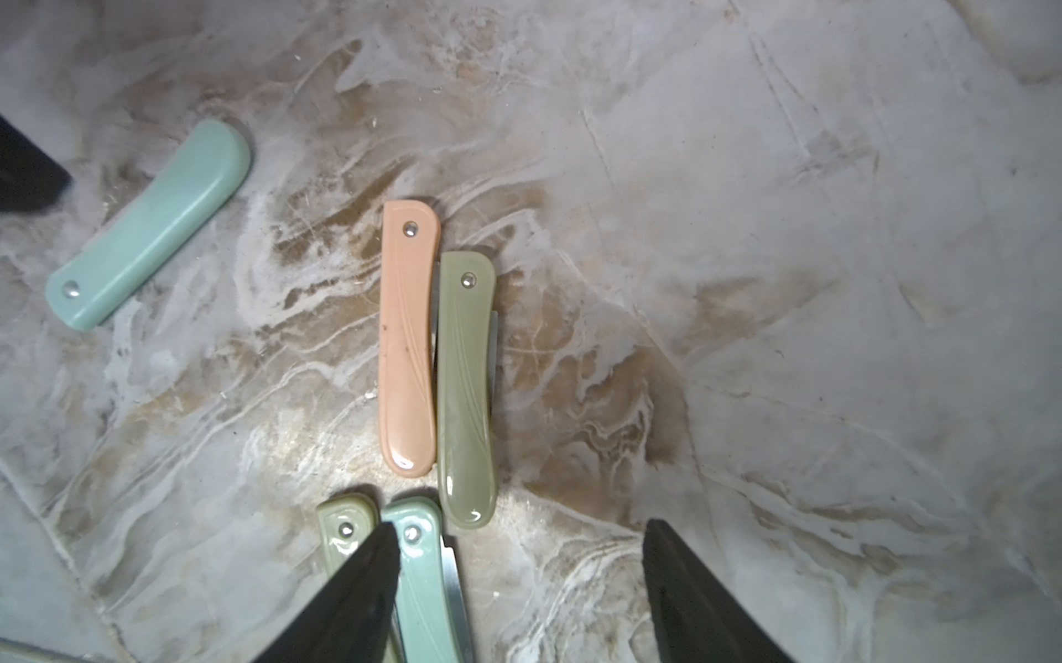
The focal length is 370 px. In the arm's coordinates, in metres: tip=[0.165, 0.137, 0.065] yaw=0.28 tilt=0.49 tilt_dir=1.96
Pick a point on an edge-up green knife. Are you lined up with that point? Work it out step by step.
Edge-up green knife: at (119, 258)
Where the gripper would land: (532, 466)
Gap right in the image ~ -0.170 m
Gap up in the image ~ 0.077 m
Image right, in the arm's axes = (cos(yaw), sin(yaw)) = (cos(0.28), sin(0.28)) = (0.961, 0.276)
Image up, in the arm's axes = (-sin(yaw), cos(yaw)) = (-0.276, 0.961)
Move = gap right * image right + gap up * image up = -0.170 * (0.961, 0.276) + 0.077 * (-0.276, 0.961) = (-0.185, 0.027) m
Goal = tip + move = (0.165, 0.137) + (-0.185, 0.027) = (-0.020, 0.164) m
Distance to move = sqrt((-0.185)**2 + 0.027**2) = 0.187 m
Lined up (within 0.02 m)? 0.187 >= 0.02, so no
